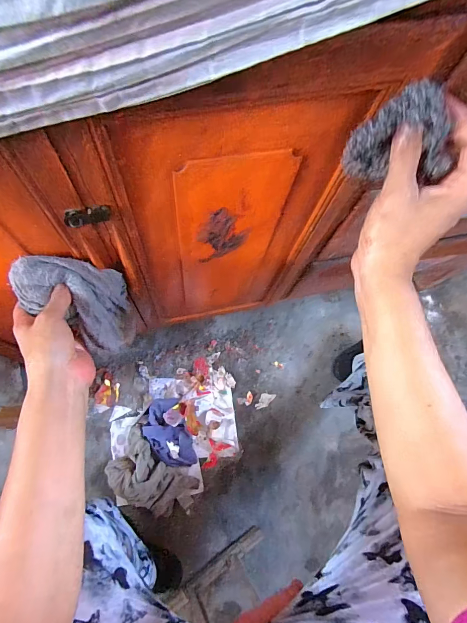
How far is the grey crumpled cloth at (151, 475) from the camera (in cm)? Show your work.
Opposite edges: (119, 457), (187, 509)
Real size ≈ 20.8 cm
Size in pixels = √((187 − 119)² + (509 − 457)²) = 86 px
Focal length ≈ 330 px
Distance = focal length × real size ÷ size in pixels = 330 × 20.8 ÷ 86 = 79.8 cm
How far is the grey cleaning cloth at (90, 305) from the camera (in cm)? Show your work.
Opposite edges: (12, 262), (134, 337)
Real size ≈ 18.2 cm
Size in pixels = √((134 − 12)² + (337 − 262)²) = 143 px
Distance = focal length × real size ÷ size in pixels = 330 × 18.2 ÷ 143 = 42.0 cm
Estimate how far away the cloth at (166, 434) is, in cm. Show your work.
Opposite edges: (155, 399), (181, 467)
Real size ≈ 18.0 cm
Size in pixels = √((181 − 155)² + (467 − 399)²) = 73 px
Distance = focal length × real size ÷ size in pixels = 330 × 18.0 ÷ 73 = 81.4 cm
